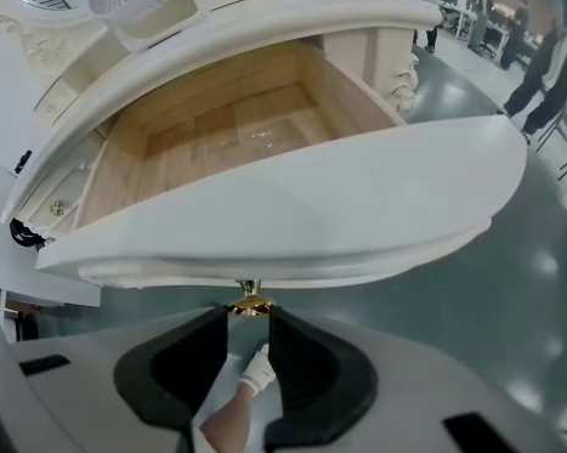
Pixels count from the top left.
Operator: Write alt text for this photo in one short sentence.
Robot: A black two-fingered gripper is at the knob of an open, empty-looking drawer in an ornate piece of furniture.
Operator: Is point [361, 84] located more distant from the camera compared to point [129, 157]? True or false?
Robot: false
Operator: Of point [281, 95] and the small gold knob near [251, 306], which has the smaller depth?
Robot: the small gold knob near [251, 306]
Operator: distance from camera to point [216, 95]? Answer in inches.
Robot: about 8.9 inches
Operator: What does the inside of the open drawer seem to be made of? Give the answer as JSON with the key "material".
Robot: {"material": "wood"}
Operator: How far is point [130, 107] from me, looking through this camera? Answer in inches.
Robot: about 7.5 inches
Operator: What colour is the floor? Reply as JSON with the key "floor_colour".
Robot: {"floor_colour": "grey-green"}
